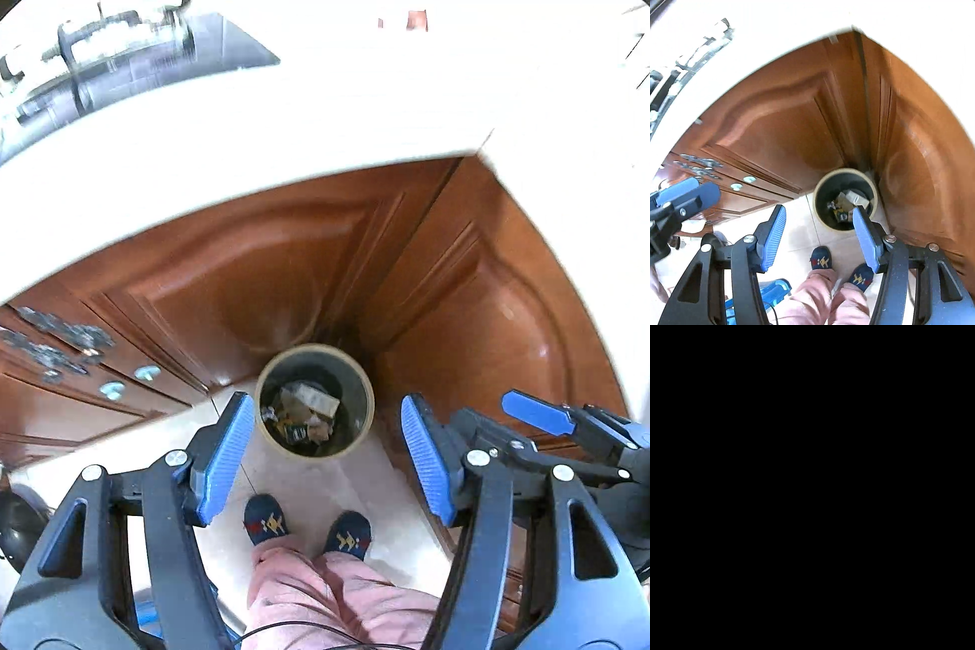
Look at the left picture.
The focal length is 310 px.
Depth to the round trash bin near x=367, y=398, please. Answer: The depth of the round trash bin near x=367, y=398 is 610 millimetres.
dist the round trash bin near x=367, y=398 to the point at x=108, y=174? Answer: The 3D distance between the round trash bin near x=367, y=398 and the point at x=108, y=174 comes to 581 millimetres.
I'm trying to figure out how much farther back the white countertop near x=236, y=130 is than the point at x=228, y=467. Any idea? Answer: The white countertop near x=236, y=130 is farther from the camera than the point at x=228, y=467 by 44 millimetres.
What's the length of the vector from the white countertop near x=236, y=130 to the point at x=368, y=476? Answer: The actual distance between the white countertop near x=236, y=130 and the point at x=368, y=476 is close to 859 millimetres.
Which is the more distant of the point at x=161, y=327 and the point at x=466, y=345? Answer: Of the pair the point at x=161, y=327 and the point at x=466, y=345, the one farther out is the point at x=466, y=345.
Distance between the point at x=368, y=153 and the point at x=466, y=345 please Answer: The vector from the point at x=368, y=153 to the point at x=466, y=345 has a length of 275 millimetres.
